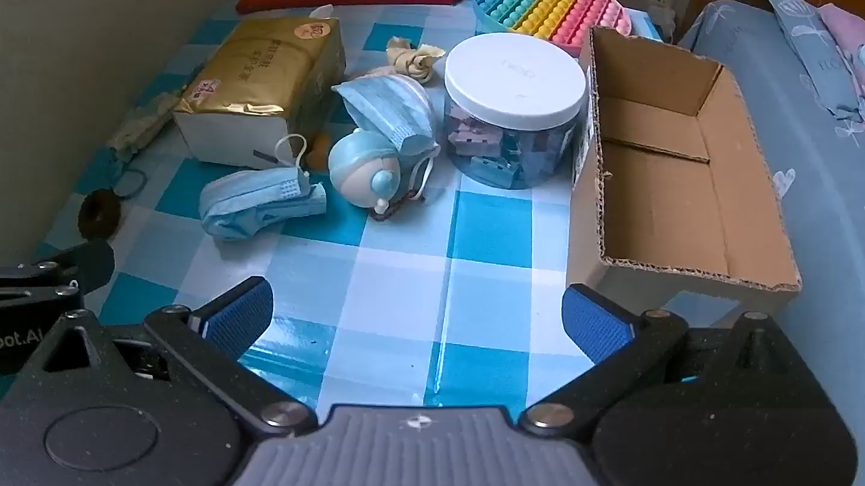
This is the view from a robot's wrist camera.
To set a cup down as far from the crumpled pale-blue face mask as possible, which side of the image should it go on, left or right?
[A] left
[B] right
B
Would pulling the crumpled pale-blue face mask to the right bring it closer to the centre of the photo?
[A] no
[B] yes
B
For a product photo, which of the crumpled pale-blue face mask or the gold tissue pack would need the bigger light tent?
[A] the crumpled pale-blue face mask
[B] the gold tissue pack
B
